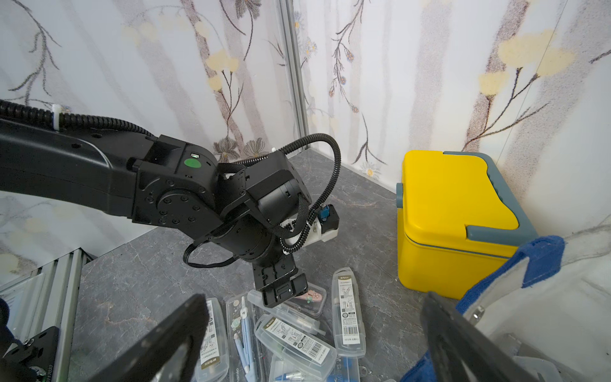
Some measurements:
**Question:** How far does the TCP still need to travel forward to reach the level of the yellow box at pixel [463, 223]? Roughly is fine. Tell me briefly.
**Answer:** About 7 inches.

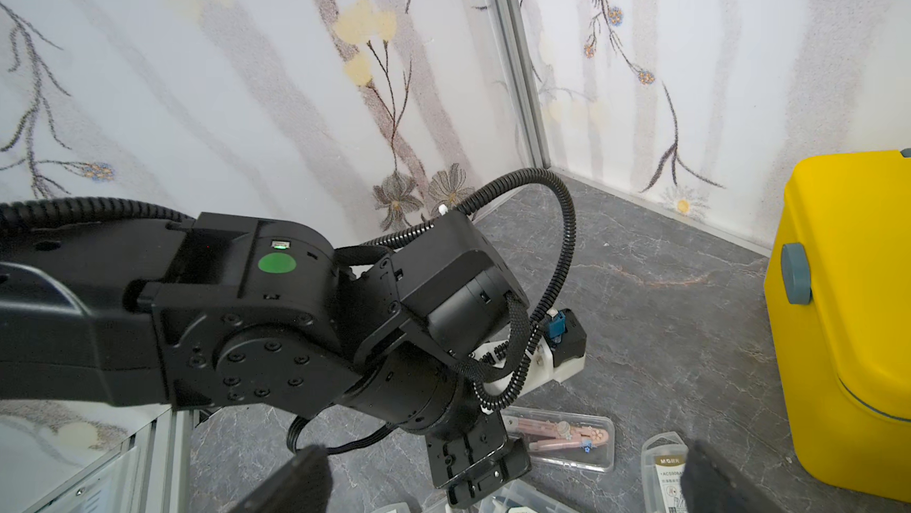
**Question:** How far does the TCP still need to travel forward to reach the level of the yellow box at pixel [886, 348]? Roughly is fine. Tell me briefly.
**Answer:** About 4 inches.

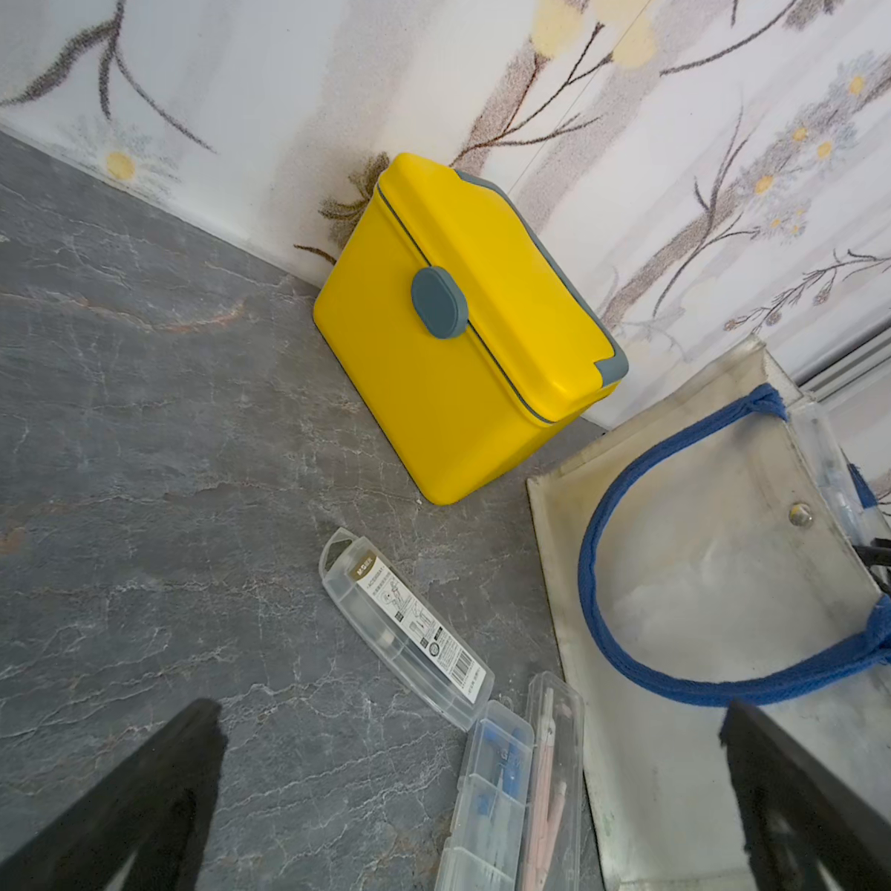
**Question:** How far does the TCP still need to travel forward to reach the level of the yellow box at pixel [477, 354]? Roughly is fine. Tell me briefly.
**Answer:** About 10 inches.

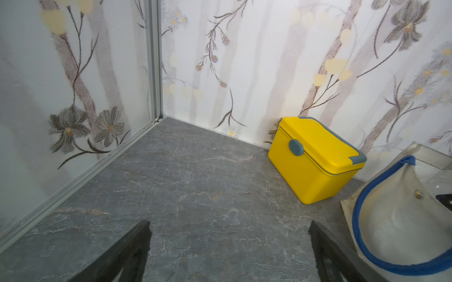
**Question:** How far does the TCP still need to travel forward to reach the level of the yellow box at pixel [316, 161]? Roughly is fine. Tell me briefly.
**Answer:** About 10 inches.

